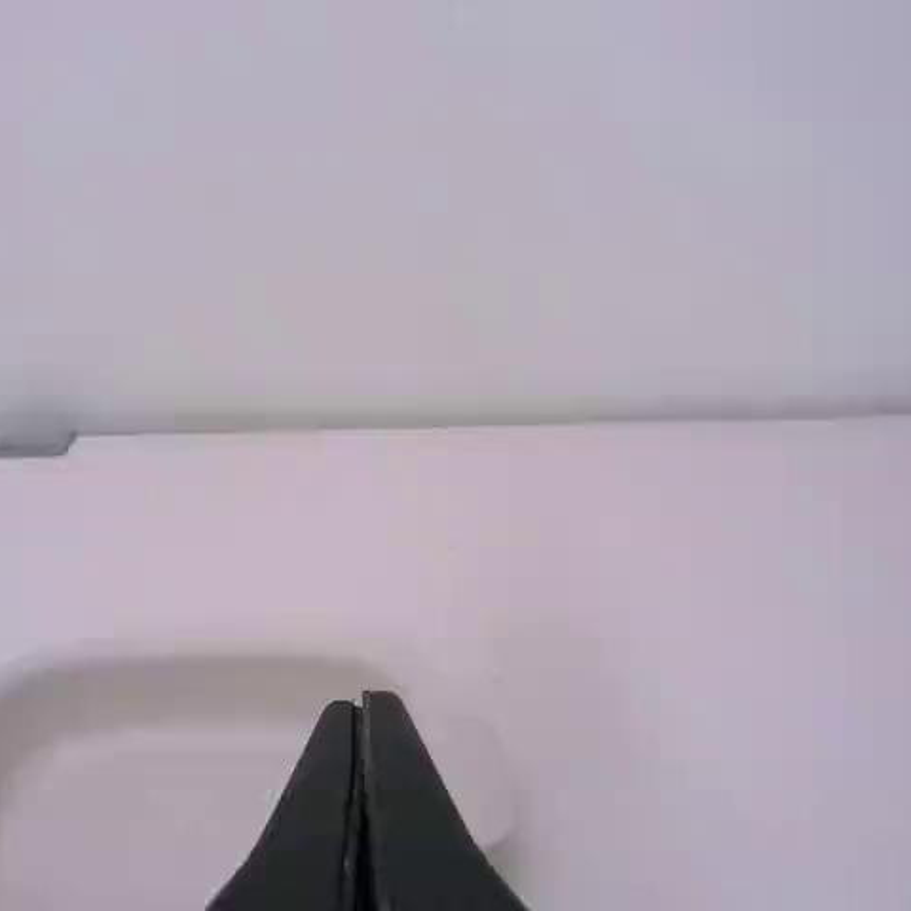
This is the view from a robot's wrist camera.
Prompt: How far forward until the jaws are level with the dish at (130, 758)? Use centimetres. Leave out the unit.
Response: 16

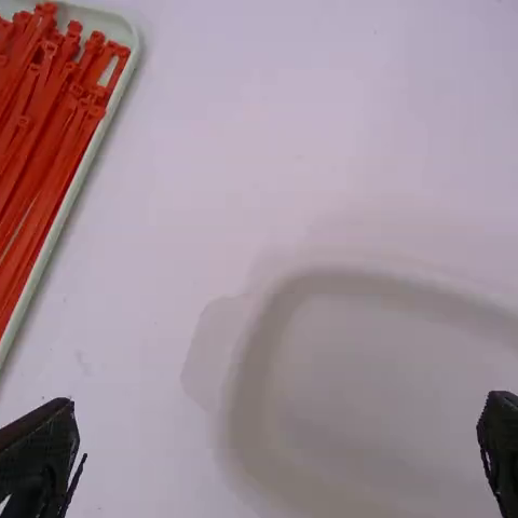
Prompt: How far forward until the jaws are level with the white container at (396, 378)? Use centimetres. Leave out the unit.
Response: 13

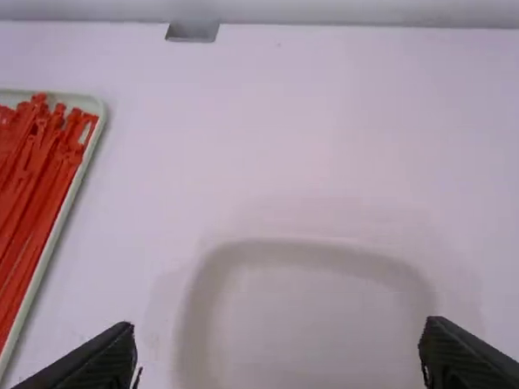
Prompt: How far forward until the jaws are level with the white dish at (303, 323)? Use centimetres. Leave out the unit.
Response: 14

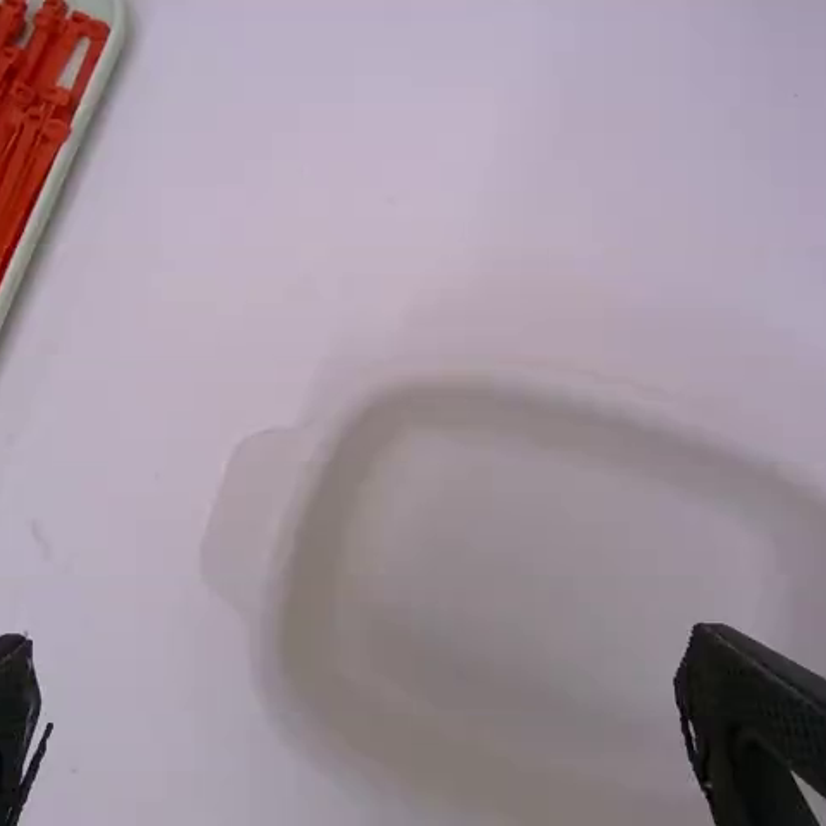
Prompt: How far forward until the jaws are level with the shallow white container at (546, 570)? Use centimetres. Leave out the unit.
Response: 13

